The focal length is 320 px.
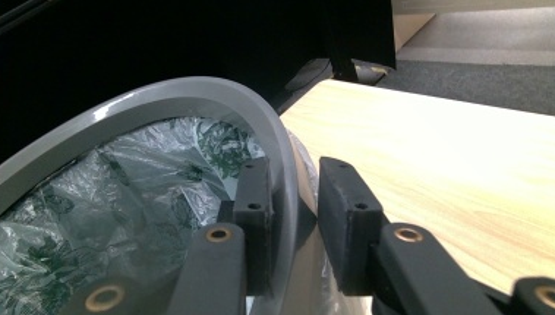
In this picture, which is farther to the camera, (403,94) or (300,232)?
(403,94)

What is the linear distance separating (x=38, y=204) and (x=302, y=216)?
0.229 metres

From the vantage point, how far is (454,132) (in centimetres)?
46.7

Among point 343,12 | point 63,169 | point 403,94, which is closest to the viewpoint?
point 63,169

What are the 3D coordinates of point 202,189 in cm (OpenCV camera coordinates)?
(-5.8, 2.5, 24.5)

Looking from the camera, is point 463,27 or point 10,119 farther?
point 463,27

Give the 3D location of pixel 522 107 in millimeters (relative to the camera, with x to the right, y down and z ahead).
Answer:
(961, -196, 1283)

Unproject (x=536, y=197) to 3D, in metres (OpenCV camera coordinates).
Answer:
(0.284, 0.044, 0.356)

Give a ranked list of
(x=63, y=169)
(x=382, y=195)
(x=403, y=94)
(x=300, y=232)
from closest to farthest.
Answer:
(x=300, y=232), (x=63, y=169), (x=382, y=195), (x=403, y=94)

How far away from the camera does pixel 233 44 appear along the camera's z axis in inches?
58.94

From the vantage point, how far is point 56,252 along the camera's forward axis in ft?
0.750

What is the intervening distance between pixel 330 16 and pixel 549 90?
98.0 centimetres

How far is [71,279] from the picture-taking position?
226 millimetres

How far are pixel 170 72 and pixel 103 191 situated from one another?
1202mm

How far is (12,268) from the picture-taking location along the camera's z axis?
21.2cm

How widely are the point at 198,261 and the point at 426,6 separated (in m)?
1.875

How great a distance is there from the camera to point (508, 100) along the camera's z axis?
4.379 feet

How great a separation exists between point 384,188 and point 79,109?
1159 millimetres

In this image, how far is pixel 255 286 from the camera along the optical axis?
84mm

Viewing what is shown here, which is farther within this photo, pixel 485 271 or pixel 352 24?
pixel 352 24

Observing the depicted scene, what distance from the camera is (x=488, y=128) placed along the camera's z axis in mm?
449

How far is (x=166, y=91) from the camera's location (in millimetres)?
238

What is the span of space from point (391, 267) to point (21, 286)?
256mm
